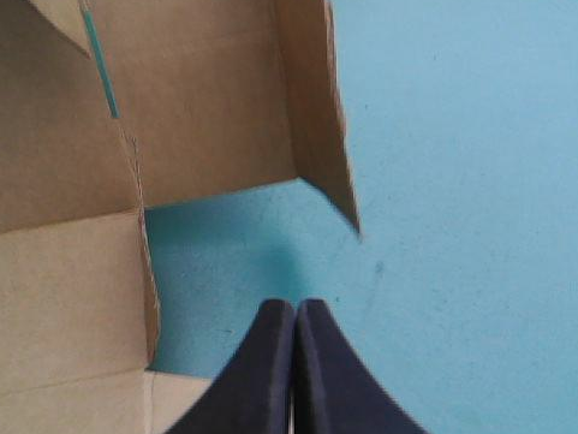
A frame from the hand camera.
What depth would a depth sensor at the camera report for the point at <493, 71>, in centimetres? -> roughly 51.4 cm
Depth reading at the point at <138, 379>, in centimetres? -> roughly 34.8 cm
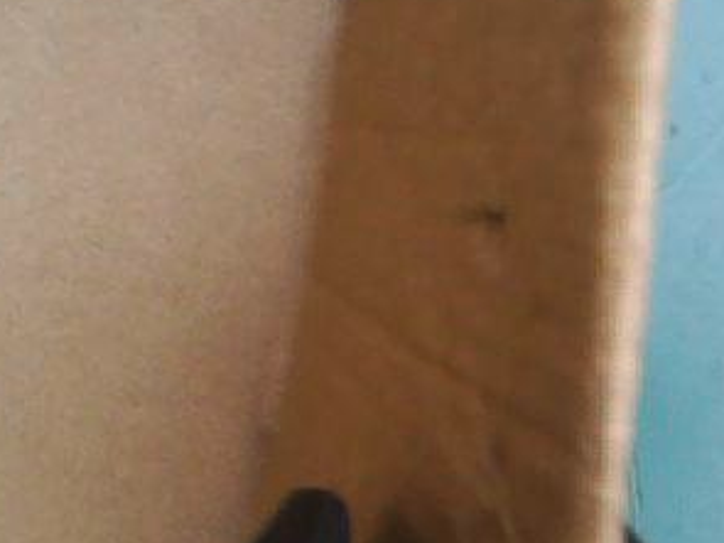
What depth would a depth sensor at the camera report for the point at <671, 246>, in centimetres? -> roughly 18.4 cm
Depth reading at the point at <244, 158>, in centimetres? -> roughly 18.5 cm
